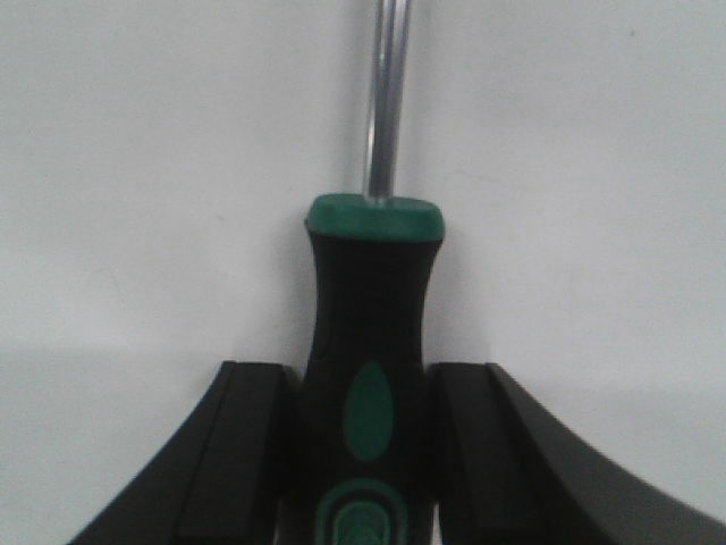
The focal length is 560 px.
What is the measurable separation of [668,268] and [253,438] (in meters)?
0.092

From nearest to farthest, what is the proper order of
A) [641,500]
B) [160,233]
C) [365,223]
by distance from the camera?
[641,500] < [365,223] < [160,233]

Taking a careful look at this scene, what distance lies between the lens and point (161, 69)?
0.108m

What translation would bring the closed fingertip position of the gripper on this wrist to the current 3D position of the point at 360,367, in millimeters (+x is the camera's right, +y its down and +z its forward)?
(0, -10, -23)

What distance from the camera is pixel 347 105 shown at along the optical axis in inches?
4.34

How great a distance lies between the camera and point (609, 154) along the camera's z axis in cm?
11.5

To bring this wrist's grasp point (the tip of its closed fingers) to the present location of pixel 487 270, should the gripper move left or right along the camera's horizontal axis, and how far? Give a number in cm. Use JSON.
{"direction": "right", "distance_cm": 2.7}

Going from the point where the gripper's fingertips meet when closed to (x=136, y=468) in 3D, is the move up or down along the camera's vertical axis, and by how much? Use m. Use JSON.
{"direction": "down", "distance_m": 0.018}

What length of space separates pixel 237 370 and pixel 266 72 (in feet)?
0.190

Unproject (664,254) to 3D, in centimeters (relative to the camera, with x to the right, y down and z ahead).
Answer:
(6.4, 0.0, 12.0)

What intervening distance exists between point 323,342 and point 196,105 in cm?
5.2

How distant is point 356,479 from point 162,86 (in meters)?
0.081

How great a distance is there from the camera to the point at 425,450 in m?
0.101

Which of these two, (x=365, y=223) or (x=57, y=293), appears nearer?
(x=365, y=223)

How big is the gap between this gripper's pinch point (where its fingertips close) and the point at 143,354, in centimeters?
4.8

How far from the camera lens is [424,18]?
108 millimetres

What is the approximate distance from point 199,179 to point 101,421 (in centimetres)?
6.0

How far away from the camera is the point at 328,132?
0.365 ft

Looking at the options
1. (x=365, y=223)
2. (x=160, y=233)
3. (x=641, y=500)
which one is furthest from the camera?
(x=160, y=233)

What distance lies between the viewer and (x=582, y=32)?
109mm

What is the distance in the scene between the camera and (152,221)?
0.379 feet

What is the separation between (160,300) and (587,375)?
94 millimetres

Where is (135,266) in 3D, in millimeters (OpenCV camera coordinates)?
(-47, 3, 117)

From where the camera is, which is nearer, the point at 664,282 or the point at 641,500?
the point at 641,500

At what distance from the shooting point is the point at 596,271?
0.120 meters

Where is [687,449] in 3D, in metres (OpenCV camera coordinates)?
(0.074, 0.045, 0.129)
